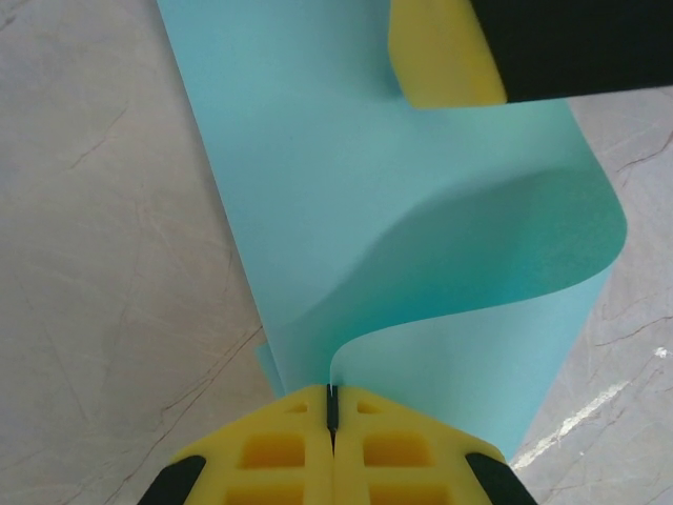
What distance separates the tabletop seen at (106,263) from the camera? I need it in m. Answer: 0.088 metres
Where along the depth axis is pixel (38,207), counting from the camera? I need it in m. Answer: 0.084 metres
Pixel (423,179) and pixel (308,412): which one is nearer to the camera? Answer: Pixel (308,412)
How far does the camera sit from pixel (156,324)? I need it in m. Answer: 0.092 metres
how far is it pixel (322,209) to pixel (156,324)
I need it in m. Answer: 0.046 metres
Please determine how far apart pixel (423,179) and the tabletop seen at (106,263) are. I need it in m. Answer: 0.076 metres
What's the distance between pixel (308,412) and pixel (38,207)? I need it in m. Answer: 0.069 metres
